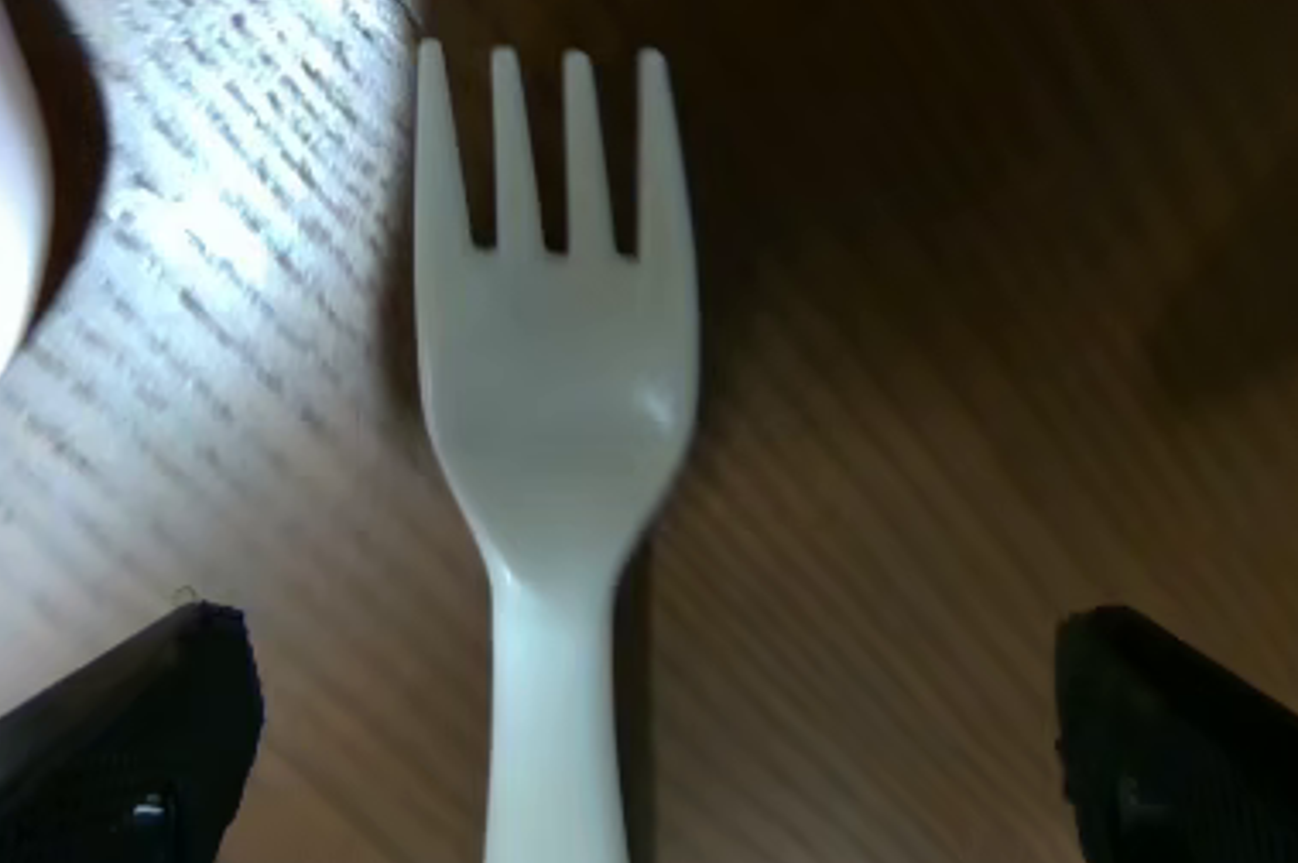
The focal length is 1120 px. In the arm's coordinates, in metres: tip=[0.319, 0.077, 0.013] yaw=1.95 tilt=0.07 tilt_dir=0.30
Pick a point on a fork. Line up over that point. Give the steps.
Fork: at (556, 333)
Where the gripper would land: (632, 501)
Gap right in the image ~ -0.007 m
Gap up in the image ~ 0.019 m
Image right, in the arm's axes = (cos(yaw), sin(yaw)) = (cos(1.95), sin(1.95)) = (-0.370, 0.929)
Image up, in the arm's axes = (-sin(yaw), cos(yaw)) = (-0.929, -0.370)
Move = gap right * image right + gap up * image up = -0.007 * (-0.370, 0.929) + 0.019 * (-0.929, -0.370) = (-0.015, -0.014) m
Target = tip + move = (0.319, 0.077) + (-0.015, -0.014) = (0.304, 0.063) m
Length of the move = sqrt((-0.015)**2 + (-0.014)**2) = 0.021 m
Already lined up (within 0.02 m)? 0.021 >= 0.02, so no
